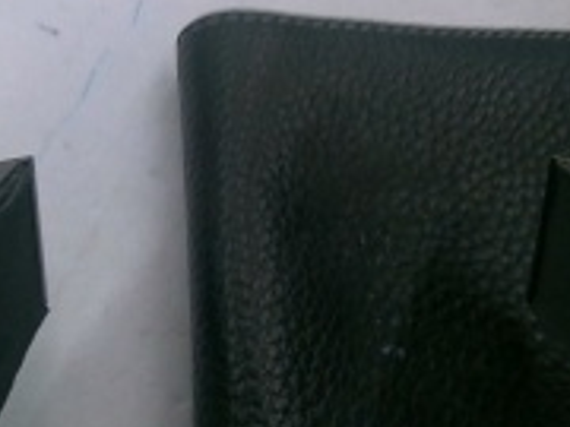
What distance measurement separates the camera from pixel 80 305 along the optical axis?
4.29 inches

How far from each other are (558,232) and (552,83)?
0.044m

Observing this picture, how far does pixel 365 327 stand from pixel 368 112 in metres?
0.036

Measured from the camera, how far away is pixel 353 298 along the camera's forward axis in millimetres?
101

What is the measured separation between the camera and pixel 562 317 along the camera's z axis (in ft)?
0.297

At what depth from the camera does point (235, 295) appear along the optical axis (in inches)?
3.87

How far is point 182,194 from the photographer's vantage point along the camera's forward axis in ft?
0.395

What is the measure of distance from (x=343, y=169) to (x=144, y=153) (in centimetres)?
3.7

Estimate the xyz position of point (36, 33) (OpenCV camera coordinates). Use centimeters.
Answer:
(-4.8, -3.5, 12.8)

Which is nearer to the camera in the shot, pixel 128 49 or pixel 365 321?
pixel 365 321

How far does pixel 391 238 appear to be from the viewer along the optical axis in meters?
0.107

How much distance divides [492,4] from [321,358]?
0.097 metres

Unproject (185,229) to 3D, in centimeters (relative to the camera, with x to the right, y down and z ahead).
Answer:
(-1.7, 0.3, 11.8)

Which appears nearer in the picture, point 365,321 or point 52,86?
point 365,321

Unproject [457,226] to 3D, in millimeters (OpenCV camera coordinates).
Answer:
(27, 2, 110)

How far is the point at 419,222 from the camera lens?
10.9 cm

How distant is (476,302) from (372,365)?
18 mm

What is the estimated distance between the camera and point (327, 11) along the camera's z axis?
144 mm

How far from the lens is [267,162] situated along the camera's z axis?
107 mm

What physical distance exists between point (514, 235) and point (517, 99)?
0.089ft
